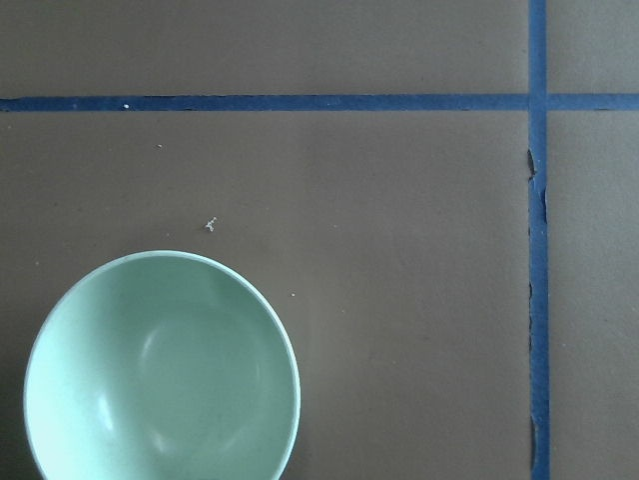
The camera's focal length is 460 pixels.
the spot at pixel (503,356) camera depth - 25.5 centimetres.
the spot at pixel (36,80) camera depth - 30.0 centimetres.
estimated depth of the spot at pixel (152,231) - 28.2 centimetres.
the spot at pixel (304,97)/the spot at pixel (222,284) farther from lens - The spot at pixel (304,97).
the spot at pixel (594,425) camera depth - 24.7 centimetres.
